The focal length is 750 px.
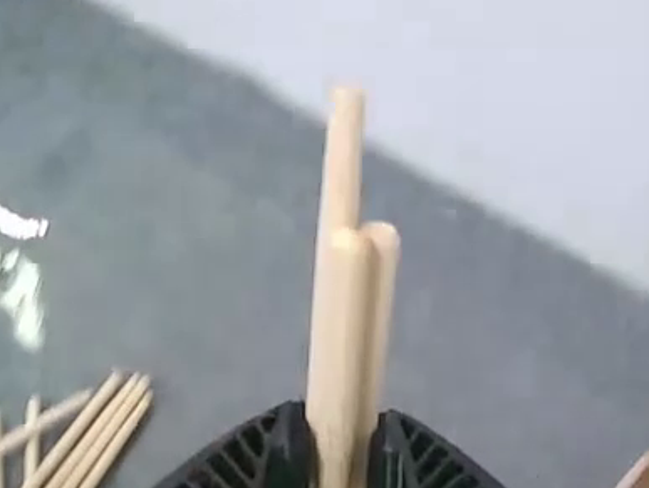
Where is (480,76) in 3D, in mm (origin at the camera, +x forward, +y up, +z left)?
(451, 100, -93)

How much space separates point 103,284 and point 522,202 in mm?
264

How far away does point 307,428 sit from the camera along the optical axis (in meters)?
0.122

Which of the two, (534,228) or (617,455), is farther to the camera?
(534,228)

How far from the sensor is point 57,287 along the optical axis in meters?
0.429

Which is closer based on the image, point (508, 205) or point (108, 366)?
point (108, 366)

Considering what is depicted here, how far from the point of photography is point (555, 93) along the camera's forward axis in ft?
1.416

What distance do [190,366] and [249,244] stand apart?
89 mm

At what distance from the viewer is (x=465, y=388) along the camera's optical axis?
0.409 meters

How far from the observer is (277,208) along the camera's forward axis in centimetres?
48.1

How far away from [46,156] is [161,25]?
143 mm

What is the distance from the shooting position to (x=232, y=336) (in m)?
0.419

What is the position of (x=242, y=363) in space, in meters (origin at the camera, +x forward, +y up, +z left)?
(0.409, -0.064, 0.044)

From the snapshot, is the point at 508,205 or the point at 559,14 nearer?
the point at 559,14

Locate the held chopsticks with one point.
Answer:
(344,309)

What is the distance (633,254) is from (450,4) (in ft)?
0.631

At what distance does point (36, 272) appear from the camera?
435 millimetres

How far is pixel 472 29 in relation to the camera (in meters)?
0.436
